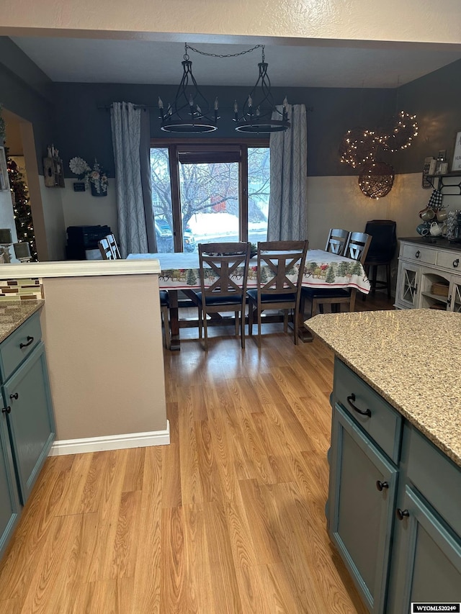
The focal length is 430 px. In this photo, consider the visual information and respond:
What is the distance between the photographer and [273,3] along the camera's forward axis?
2.29m

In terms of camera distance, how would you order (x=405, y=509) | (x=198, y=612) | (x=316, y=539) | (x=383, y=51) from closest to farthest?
(x=405, y=509) < (x=198, y=612) < (x=316, y=539) < (x=383, y=51)

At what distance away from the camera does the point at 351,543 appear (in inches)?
57.1

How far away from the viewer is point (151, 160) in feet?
18.1

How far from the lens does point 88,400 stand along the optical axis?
2375 millimetres

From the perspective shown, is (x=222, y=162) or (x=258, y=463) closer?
(x=258, y=463)

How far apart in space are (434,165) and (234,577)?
15.8 ft

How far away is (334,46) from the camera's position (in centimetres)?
246

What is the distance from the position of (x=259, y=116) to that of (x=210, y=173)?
2169mm

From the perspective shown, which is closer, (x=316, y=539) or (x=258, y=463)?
(x=316, y=539)

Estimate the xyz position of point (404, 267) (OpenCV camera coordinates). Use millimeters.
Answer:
(1949, -444, 4797)

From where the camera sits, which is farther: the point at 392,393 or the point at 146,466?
the point at 146,466

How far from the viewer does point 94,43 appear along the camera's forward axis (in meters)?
3.94

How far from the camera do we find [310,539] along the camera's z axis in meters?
1.79

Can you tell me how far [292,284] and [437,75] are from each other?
127 inches

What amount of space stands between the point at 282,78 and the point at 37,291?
4.40 m

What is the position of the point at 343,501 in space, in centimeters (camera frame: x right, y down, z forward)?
(39, 68, 150)

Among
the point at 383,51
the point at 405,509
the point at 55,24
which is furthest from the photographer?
the point at 383,51

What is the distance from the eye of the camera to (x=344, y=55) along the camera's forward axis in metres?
4.46

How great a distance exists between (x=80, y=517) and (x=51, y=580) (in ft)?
1.08

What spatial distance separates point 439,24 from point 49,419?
3.06 metres

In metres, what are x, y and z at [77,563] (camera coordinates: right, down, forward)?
(-0.60, 1.01, 1.69)

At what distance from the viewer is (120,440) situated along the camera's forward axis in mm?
2439
